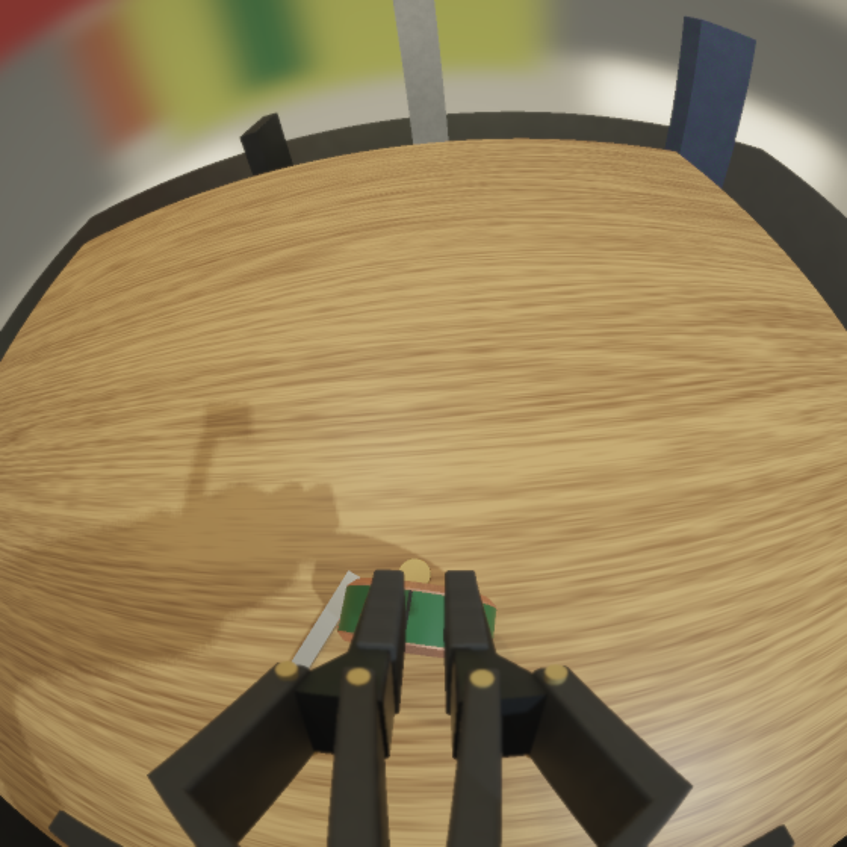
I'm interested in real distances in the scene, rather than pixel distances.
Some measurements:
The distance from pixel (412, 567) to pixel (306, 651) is 9.4 centimetres.
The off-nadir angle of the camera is 33°.
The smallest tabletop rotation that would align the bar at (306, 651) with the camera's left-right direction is 61°.
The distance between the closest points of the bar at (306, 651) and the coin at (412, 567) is 2.4 centimetres.
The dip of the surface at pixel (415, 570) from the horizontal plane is 0°.
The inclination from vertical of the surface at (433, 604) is 75°.
